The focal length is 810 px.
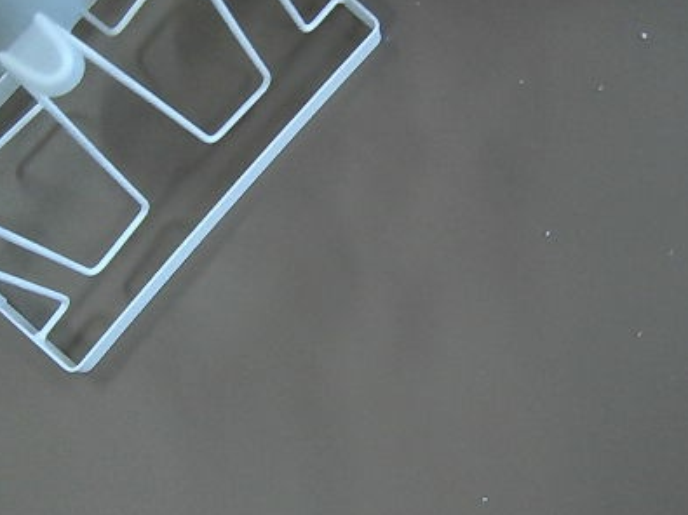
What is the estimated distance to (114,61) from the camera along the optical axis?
1.421ft

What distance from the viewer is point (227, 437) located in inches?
15.61

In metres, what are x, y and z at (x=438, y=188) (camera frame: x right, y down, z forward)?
(0.047, -0.034, 0.404)

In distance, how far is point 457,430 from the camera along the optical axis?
0.384 m

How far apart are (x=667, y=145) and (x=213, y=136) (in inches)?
8.87

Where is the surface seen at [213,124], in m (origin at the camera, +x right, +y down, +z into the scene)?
(-0.065, -0.067, 0.422)

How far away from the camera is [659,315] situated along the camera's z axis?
381 mm

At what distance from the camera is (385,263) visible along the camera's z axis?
1.315 feet

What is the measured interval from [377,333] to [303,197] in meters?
0.077

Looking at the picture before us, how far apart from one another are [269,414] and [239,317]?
0.165 feet

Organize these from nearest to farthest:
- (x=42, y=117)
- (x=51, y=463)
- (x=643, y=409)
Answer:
(x=643, y=409) → (x=51, y=463) → (x=42, y=117)

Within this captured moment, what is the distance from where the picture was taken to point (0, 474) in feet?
1.335

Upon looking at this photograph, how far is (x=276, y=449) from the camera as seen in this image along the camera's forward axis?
39.3 centimetres

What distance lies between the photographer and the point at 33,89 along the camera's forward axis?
266mm

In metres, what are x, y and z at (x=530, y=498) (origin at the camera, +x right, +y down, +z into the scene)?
(0.089, 0.115, 0.374)

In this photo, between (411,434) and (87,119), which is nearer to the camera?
(411,434)

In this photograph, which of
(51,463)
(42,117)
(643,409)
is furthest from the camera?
(42,117)

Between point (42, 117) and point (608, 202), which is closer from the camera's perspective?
point (608, 202)

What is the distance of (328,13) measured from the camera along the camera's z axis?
42.3 centimetres

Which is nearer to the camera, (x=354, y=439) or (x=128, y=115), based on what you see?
(x=354, y=439)

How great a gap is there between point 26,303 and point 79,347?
3.5 cm

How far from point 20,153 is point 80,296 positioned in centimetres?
8.1

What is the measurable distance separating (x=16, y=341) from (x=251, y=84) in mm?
175
